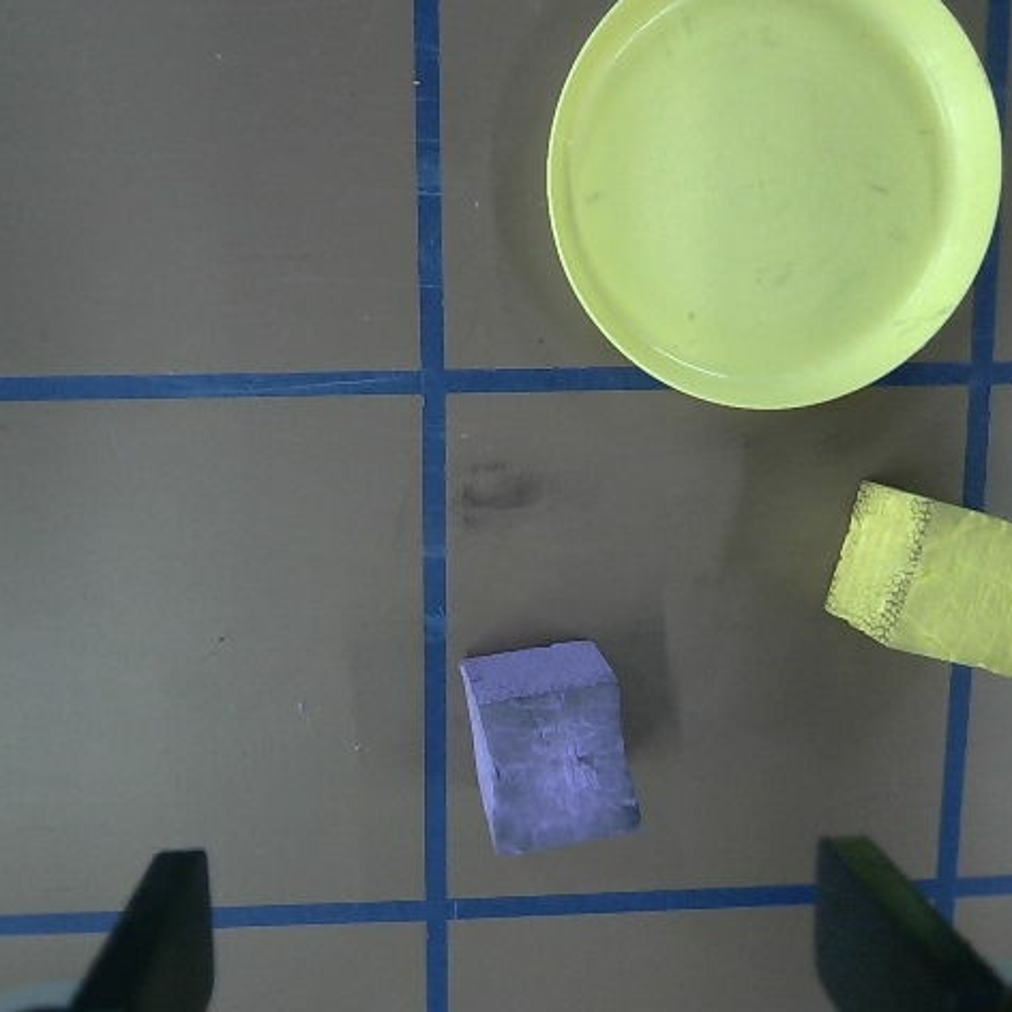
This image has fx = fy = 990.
Right or left? Which way must the whole yellow plate at [772, 166] be moved for it to appear horizontally centred in the photo? Left
What 3D move in camera directions (left/right, up/down, forward/back) takes the whole yellow plate at [772, 166] to the position of the block at [558, 787]? (in cm) Left by 9.1 cm, down by 24.7 cm, back by 2.5 cm
Based on the image, is the block at [558, 787] less than 4 cm across? No
